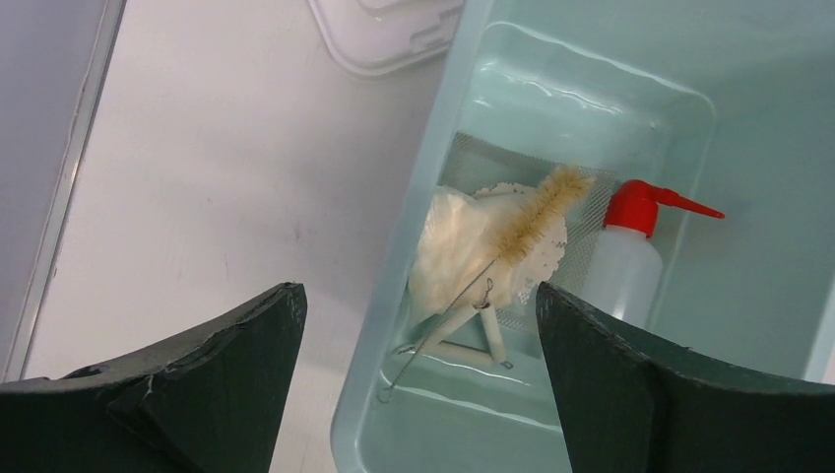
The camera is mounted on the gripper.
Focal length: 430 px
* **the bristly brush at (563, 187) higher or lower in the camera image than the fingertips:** higher
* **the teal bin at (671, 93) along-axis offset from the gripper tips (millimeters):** 195
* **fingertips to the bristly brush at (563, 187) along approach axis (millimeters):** 134
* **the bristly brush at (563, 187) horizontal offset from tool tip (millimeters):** 104 right
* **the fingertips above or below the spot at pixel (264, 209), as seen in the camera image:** below
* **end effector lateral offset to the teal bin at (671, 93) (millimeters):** 188 right
